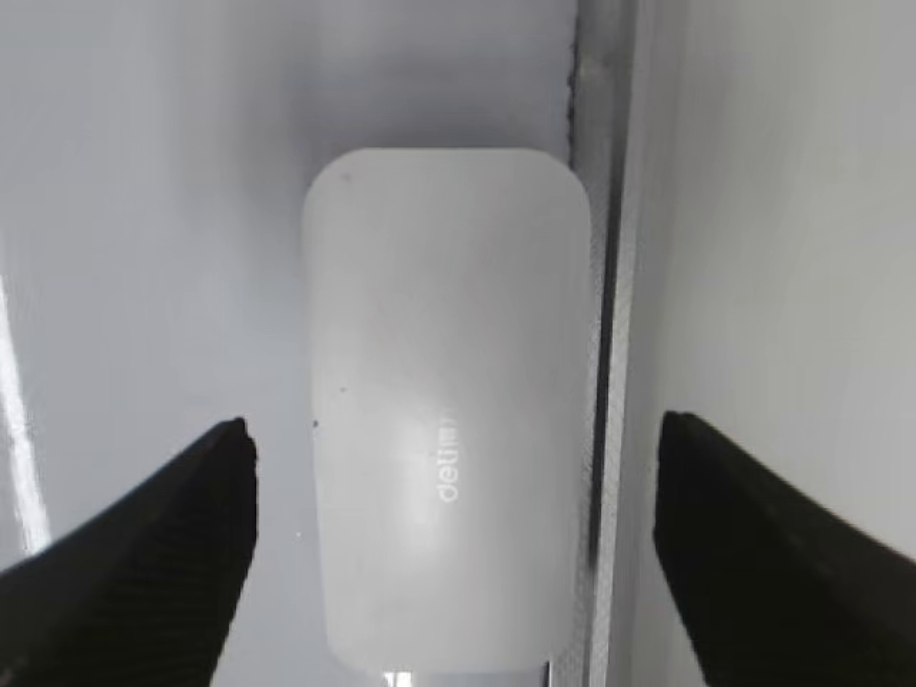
**To protect a centred gripper from the silver frame rail at (608, 285), on which side should a bumper pad go, right or left?
[1] right
[2] left**
1

**If you read the photo like a line of English text, does the silver frame rail at (608, 285) come before or after the middle?
[1] before
[2] after**
2

**Scanning the photo from top to bottom, which of the eraser at (447, 401) or the silver frame rail at (608, 285) would you reach last?
[1] the eraser
[2] the silver frame rail**
1

